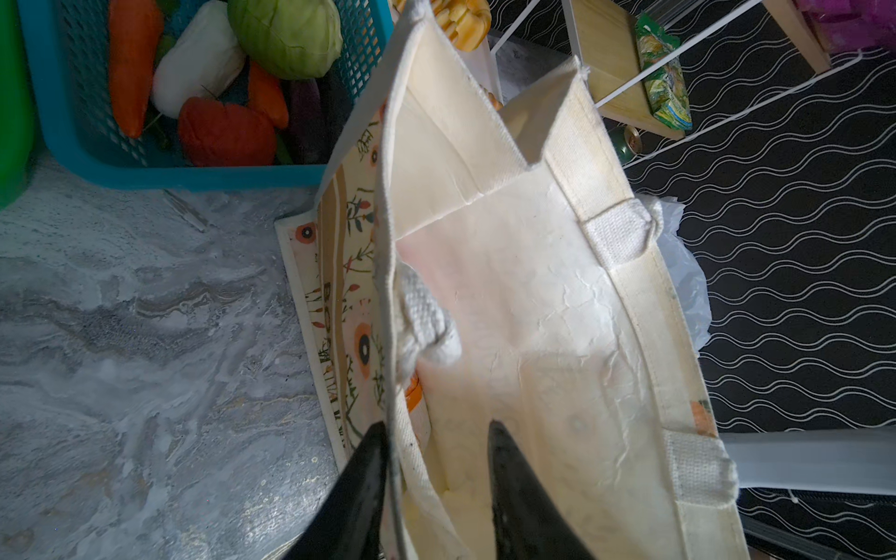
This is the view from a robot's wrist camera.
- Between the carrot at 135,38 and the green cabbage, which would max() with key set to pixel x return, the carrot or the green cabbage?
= the green cabbage
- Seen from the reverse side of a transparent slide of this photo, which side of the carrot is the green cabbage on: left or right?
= left
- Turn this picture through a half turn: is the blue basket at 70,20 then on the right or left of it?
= right
